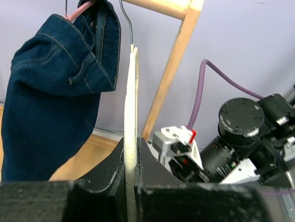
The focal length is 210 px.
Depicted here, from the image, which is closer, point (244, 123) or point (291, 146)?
point (244, 123)

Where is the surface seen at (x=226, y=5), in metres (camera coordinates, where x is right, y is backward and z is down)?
(0.194, -0.513, -0.255)

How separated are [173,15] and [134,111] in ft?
0.73

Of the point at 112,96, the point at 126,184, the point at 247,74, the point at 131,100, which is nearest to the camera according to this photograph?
the point at 126,184

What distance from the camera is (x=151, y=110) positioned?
0.41 meters

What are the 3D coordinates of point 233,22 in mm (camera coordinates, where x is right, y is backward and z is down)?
(219, -537, -224)

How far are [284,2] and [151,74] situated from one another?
376 mm

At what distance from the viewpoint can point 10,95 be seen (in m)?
0.24

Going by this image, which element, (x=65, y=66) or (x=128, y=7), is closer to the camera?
(x=65, y=66)

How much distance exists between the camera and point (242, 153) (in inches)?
12.45

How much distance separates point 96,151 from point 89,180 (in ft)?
2.28

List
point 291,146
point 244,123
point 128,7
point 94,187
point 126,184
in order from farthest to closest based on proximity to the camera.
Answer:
point 128,7, point 291,146, point 244,123, point 126,184, point 94,187

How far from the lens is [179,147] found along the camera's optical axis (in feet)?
0.91

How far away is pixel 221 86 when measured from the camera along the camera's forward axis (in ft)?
2.20

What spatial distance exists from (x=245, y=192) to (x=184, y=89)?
0.68m

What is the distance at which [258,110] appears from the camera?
287mm

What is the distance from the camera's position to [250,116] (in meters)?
0.28

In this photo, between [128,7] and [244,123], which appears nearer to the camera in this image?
[244,123]

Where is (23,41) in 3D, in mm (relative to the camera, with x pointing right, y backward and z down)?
(-381, -628, -213)

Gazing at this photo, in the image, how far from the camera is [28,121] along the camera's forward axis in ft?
0.92

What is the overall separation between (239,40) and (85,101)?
17.08 inches

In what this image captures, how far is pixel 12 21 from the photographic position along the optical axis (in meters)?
0.59

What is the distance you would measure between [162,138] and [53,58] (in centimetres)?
18.3
